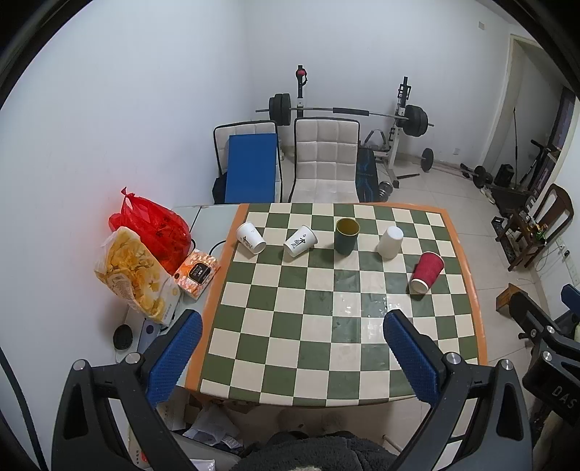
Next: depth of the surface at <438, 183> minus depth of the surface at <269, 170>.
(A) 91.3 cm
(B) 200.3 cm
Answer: A
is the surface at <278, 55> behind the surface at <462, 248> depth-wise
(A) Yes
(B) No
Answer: A
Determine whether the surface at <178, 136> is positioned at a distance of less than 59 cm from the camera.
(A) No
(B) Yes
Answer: A
